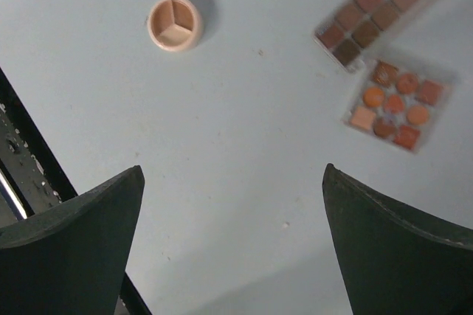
> Mirror this picture across its horizontal midline: is the palette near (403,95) now right or left of centre?
A) right
B) left
A
> Should a gripper that must stay clear of the palette avoid moving right from the round compact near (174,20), as seen by the camera?
A) no
B) yes
B
> In the camera view, is neither 'the gripper is right of the round compact' nor 'the round compact is left of the gripper' false?
A) yes
B) no
A
> Which of the palette or the round compact would a wiper moving upward from the image's bottom border reach sooner?
A) the palette
B) the round compact
A
